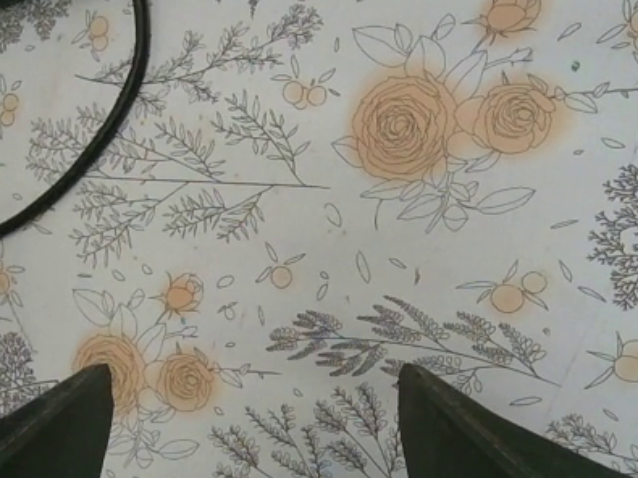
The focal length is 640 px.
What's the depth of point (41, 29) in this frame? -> Maybe 30.9 centimeters.
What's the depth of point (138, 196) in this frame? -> Maybe 28.7 centimeters.
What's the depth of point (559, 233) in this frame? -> Maybe 23.8 centimeters.
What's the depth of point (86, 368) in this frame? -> Maybe 13.3 centimeters.
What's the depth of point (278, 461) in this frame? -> Maybe 25.9 centimeters.
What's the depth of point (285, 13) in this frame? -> Maybe 27.4 centimeters.
